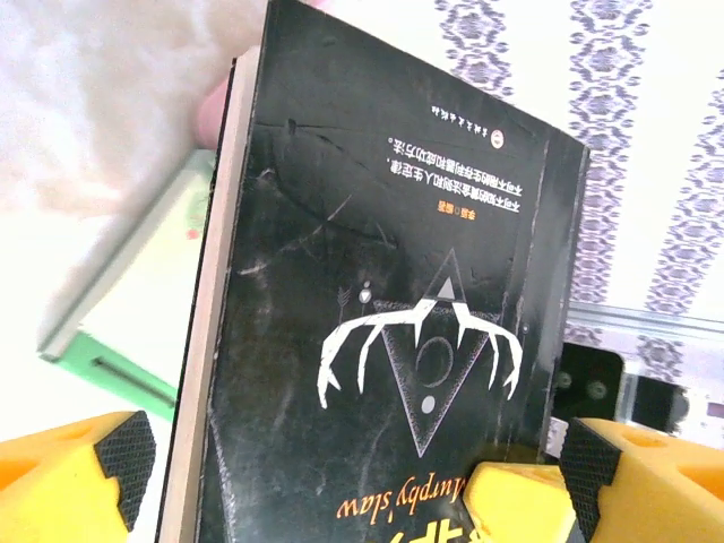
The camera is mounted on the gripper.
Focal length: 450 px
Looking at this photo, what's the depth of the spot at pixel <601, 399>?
About 21.8 centimeters.
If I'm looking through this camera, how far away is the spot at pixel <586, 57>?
About 46.2 centimeters.
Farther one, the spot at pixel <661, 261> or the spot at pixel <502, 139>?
The spot at pixel <661, 261>.
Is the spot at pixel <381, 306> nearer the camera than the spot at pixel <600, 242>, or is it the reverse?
The spot at pixel <381, 306>.
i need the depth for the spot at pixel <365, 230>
About 12.7 centimeters.
